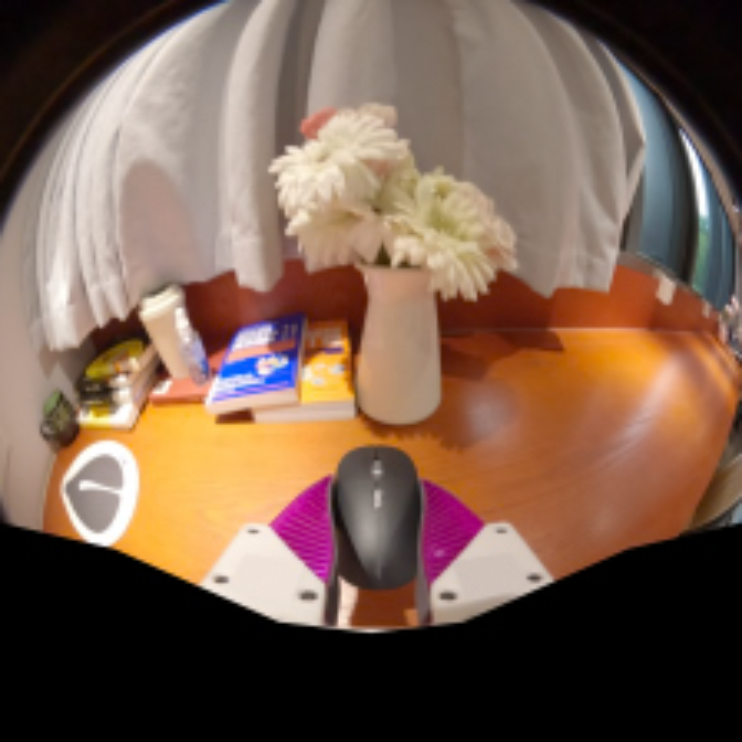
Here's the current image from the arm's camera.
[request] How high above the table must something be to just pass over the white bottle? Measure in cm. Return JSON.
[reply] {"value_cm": 15.4}
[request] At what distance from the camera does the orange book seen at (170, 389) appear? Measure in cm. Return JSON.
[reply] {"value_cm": 42.7}
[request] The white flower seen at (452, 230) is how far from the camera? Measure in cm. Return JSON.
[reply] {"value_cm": 21.7}
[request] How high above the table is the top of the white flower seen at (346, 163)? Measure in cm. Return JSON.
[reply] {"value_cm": 36.5}
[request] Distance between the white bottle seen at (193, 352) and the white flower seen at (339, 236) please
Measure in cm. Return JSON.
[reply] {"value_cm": 30.7}
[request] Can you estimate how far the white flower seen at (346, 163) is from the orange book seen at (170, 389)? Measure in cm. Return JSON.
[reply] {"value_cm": 46.4}
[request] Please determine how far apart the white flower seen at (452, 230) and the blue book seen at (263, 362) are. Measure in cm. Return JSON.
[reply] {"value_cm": 33.0}
